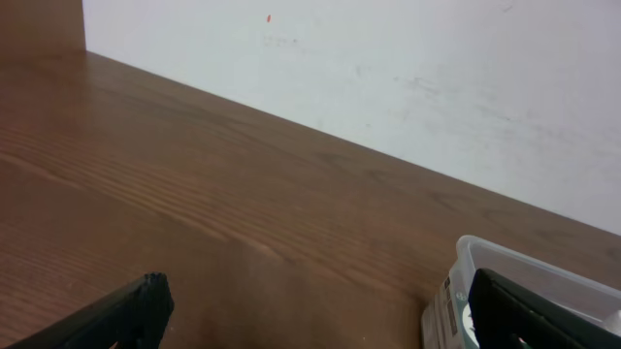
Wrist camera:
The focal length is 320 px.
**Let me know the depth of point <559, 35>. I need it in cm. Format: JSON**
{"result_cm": 48.3}

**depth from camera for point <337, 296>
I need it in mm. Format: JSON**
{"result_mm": 308}

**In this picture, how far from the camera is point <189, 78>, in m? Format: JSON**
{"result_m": 0.629}

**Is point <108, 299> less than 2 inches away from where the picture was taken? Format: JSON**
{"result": false}

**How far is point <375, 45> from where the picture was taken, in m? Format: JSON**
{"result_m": 0.537}

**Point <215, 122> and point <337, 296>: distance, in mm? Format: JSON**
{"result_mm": 364}

